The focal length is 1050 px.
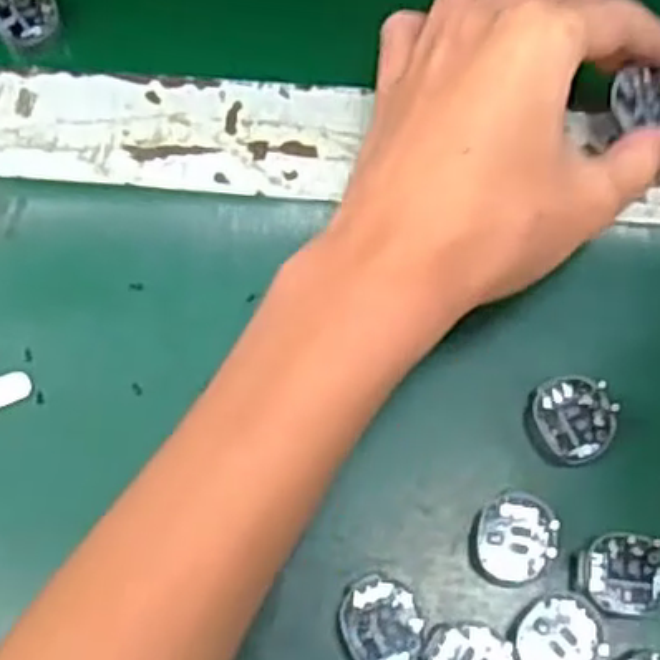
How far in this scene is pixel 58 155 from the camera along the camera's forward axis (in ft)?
1.26

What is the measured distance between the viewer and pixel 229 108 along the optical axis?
0.39m

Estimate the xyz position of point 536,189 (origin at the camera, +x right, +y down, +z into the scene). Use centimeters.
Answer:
(5.9, -4.0, 29.6)

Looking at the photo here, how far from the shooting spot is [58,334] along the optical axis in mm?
362

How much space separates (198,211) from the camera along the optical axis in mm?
378

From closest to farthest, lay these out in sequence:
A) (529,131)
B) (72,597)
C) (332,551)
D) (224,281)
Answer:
(72,597) → (529,131) → (332,551) → (224,281)

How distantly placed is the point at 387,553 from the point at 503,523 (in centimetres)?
3.8

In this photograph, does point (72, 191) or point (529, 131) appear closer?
point (529, 131)

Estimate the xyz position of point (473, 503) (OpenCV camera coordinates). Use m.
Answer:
(0.047, 0.056, 0.340)

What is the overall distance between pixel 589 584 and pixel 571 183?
0.13 meters

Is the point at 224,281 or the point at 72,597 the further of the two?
the point at 224,281

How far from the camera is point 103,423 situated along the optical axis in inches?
14.05

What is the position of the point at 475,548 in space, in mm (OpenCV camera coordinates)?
(46, 69, 334)

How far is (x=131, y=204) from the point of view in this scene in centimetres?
37.8

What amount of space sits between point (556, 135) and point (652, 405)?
104 mm

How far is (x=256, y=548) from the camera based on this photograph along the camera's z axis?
0.901ft

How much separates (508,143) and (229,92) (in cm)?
13.7

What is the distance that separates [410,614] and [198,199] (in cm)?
16.1

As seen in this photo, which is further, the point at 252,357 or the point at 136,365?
the point at 136,365

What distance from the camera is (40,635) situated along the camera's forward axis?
0.868ft

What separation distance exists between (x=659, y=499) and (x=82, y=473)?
0.627 ft

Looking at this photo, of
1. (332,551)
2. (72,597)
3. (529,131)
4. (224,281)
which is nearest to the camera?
(72,597)

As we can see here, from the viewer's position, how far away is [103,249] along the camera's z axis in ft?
1.22
